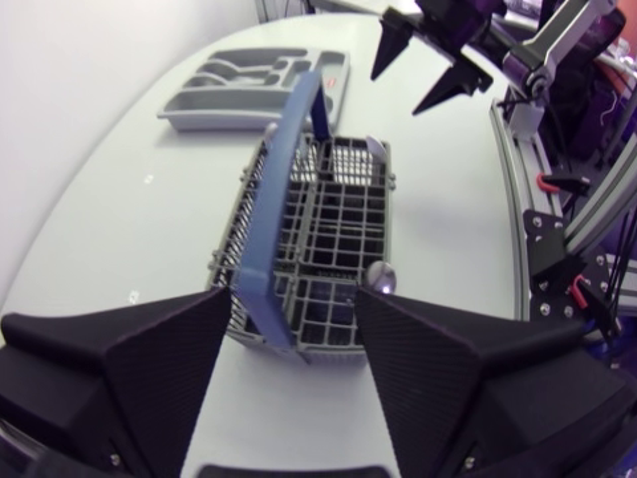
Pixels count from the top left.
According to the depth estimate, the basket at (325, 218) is 10.5 inches from the camera.
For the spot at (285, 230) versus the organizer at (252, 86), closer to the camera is the spot at (285, 230).
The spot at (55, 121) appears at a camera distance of 17.4 inches.
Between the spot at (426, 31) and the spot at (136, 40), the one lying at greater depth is the spot at (136, 40).
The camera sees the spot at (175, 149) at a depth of 20.5 inches.
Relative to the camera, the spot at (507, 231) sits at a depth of 14.7 inches.
